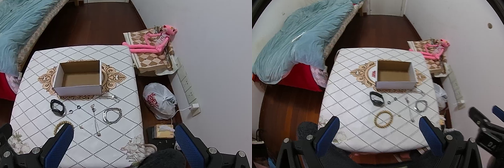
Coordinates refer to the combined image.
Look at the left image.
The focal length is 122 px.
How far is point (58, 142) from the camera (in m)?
0.077
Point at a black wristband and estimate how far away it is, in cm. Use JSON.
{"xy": [57, 107], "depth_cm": 41.8}
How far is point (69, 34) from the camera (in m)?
1.343
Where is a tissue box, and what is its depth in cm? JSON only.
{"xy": [163, 133], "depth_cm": 75.7}
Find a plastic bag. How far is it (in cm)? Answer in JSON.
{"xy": [159, 101], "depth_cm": 77.1}
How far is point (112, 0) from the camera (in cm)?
201.8
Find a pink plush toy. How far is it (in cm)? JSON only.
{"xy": [162, 45], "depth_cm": 82.7}
